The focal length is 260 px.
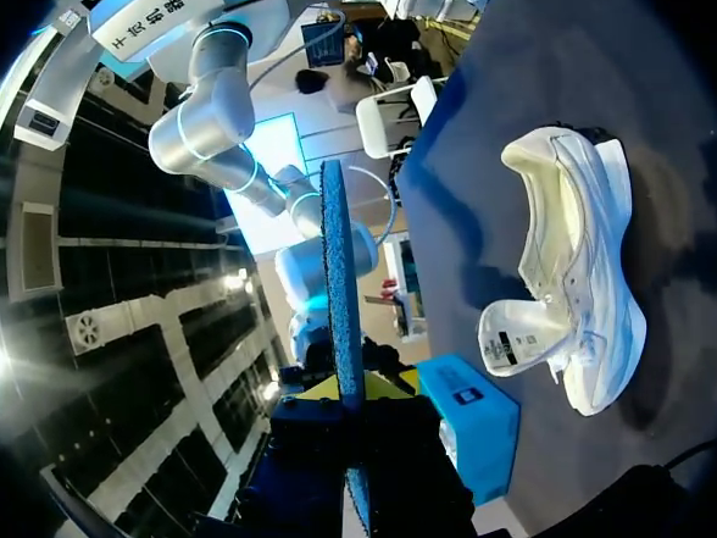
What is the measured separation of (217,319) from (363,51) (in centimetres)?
583.4

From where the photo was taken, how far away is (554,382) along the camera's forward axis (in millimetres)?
274

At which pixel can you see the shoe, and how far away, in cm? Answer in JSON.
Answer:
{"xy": [572, 267], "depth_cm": 13.4}

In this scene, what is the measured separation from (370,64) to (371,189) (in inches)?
43.96

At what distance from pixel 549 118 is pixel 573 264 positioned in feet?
0.653

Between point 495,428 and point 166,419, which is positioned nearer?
point 495,428

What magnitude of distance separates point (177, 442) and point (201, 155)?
16.256 feet

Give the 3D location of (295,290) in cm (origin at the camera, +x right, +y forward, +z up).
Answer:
(-10.3, 41.4, -3.6)

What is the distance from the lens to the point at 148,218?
379.5cm

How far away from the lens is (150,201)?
12.851ft

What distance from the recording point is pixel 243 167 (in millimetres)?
465

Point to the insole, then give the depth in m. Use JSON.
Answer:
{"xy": [340, 304], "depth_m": 0.080}

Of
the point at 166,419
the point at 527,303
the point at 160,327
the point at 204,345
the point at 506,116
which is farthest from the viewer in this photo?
the point at 204,345

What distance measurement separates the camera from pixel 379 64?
5.003ft

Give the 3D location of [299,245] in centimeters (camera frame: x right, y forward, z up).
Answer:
(-9.9, 42.3, 3.9)

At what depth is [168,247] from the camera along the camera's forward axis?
433.4 centimetres

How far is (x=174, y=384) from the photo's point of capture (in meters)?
3.466

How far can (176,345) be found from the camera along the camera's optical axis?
3.876 m

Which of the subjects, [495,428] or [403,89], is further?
[403,89]
